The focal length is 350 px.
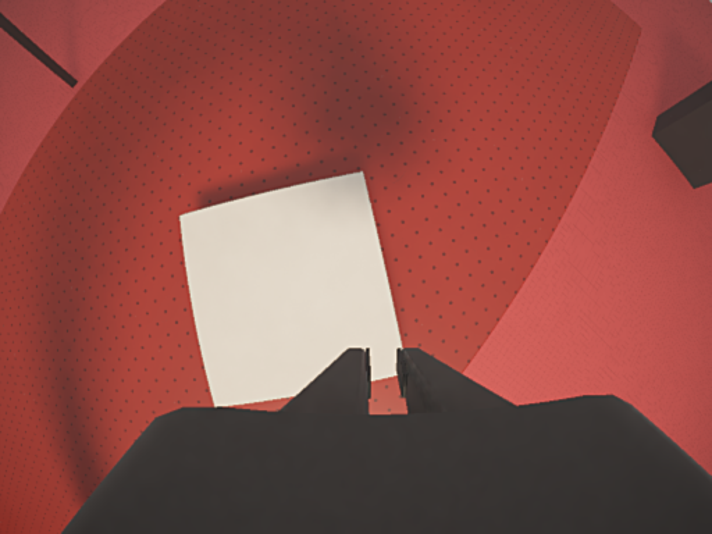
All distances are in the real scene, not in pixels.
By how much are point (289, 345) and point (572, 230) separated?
1238 mm

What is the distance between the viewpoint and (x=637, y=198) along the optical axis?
1144 millimetres

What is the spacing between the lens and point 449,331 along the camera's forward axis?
280 mm

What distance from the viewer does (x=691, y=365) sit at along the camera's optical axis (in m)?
1.076

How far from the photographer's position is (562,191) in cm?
29.4

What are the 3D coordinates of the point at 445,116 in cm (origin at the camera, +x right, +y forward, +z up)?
(8.4, 29.9, 14.1)

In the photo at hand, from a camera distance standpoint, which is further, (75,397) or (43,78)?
(43,78)

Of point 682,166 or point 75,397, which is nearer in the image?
point 75,397

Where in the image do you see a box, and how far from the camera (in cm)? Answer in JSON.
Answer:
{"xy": [288, 288], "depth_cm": 24.6}

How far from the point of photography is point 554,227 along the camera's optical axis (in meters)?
0.290

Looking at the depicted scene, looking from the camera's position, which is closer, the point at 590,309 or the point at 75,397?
the point at 75,397

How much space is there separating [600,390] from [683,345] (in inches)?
23.04

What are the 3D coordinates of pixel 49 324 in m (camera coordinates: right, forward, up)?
(-0.332, 0.272, -0.063)

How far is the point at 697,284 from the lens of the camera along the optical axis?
1.114 meters

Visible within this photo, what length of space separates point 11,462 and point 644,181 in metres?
2.074

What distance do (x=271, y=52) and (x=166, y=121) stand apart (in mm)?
128

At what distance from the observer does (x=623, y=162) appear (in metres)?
1.158

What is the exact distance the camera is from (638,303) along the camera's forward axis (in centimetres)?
110.0
